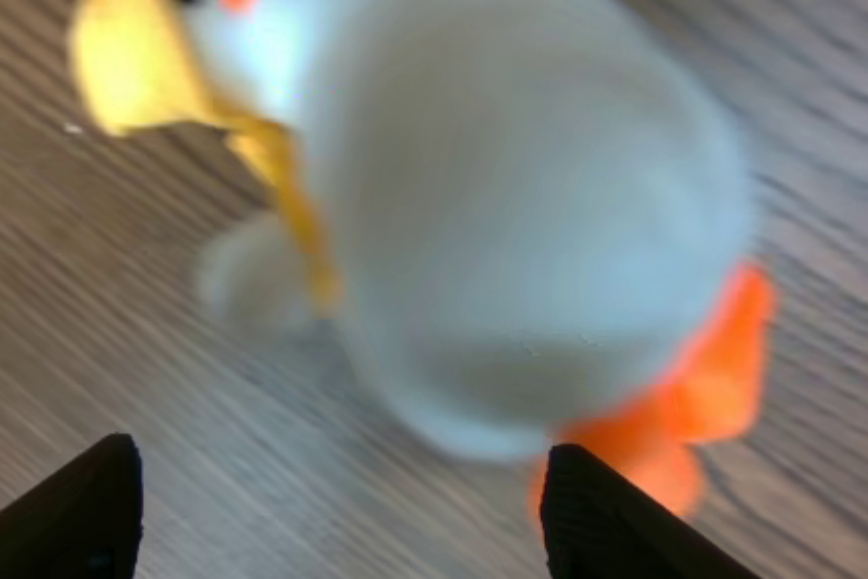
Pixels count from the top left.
Query: Before grasping the white plush toy at column 492, row 150, does the gripper need to go left?
A: Yes B: No
Result: B
Query: how far is the white plush toy at column 492, row 150 off the gripper line vertically in the hand cam
A: down by 3.9 centimetres B: up by 3.9 centimetres
Result: B
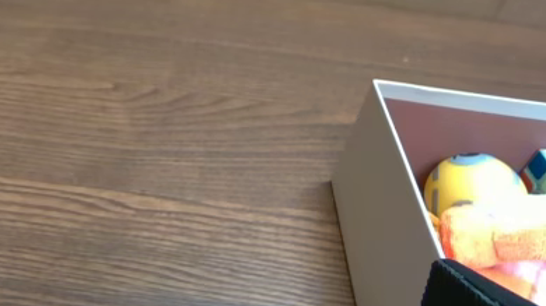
Query: Before grasping the yellow ball at column 473, row 176, does the gripper need to go left?
A: No B: Yes
Result: A
